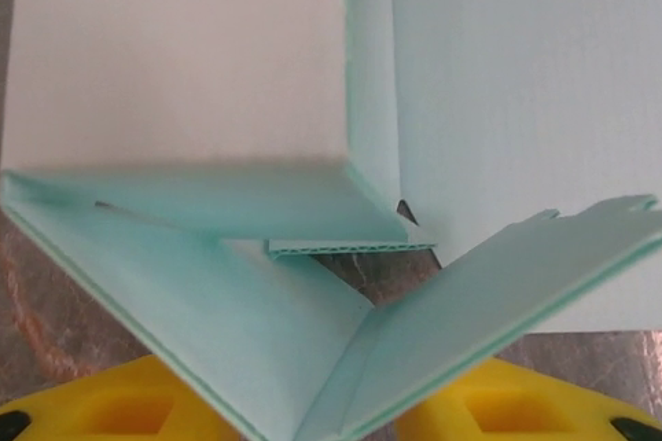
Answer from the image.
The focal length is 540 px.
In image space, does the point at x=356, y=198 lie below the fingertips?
No.
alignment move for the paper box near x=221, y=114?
Roughly 1.1 cm to the left and 5.0 cm up.
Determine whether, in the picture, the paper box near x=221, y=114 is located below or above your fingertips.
In the picture, the paper box near x=221, y=114 is above the fingertips.
